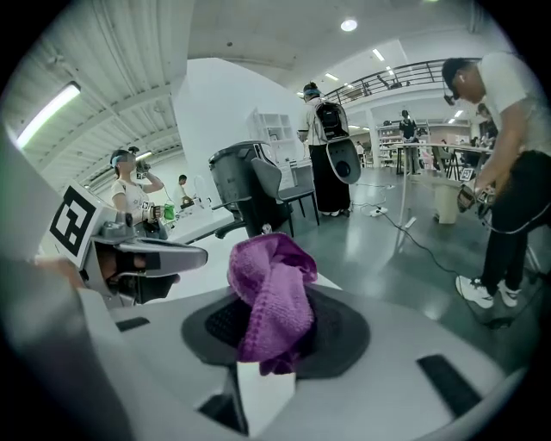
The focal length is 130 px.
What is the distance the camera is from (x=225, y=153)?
3.643 ft

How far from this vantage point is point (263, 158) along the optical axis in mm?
1325

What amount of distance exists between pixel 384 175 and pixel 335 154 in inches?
97.83

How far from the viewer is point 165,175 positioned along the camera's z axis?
290.0cm

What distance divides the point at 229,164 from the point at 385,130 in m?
4.63

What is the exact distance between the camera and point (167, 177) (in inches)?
115.40

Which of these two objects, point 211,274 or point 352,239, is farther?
point 352,239

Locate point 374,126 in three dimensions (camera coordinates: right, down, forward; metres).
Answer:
(3.014, -2.848, 2.934)

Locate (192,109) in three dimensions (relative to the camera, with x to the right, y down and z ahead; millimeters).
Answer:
(-1102, -1413, 1210)

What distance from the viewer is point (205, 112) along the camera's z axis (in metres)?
1.42

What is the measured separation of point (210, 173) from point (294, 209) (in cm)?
124.7

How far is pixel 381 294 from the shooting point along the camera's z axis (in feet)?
1.70

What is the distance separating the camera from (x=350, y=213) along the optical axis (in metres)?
1.41

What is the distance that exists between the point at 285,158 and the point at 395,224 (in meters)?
2.26

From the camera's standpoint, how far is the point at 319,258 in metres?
0.92

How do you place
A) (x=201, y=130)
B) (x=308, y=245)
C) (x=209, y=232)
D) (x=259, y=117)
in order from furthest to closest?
(x=259, y=117), (x=201, y=130), (x=308, y=245), (x=209, y=232)

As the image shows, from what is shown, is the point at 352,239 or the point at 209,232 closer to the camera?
the point at 209,232
